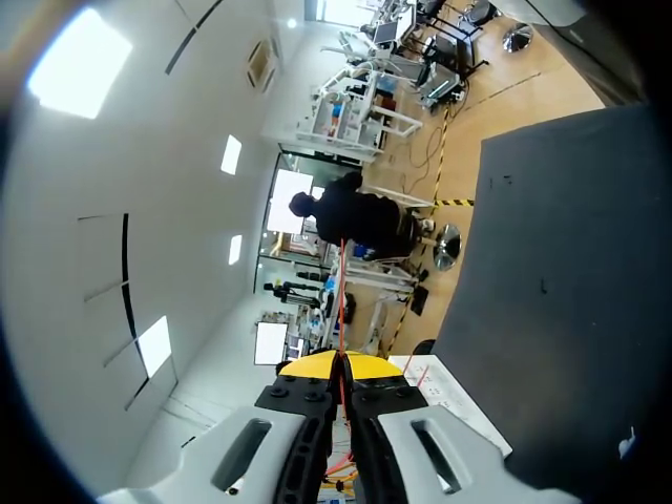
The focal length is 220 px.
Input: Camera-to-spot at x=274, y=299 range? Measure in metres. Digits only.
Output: 5.9
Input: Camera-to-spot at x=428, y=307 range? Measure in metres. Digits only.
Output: 1.7
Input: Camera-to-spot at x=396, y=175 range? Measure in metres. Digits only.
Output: 3.0
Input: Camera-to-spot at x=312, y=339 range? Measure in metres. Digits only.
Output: 2.3
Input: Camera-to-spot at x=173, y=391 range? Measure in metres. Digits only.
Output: 2.0
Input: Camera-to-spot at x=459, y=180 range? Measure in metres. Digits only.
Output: 1.5
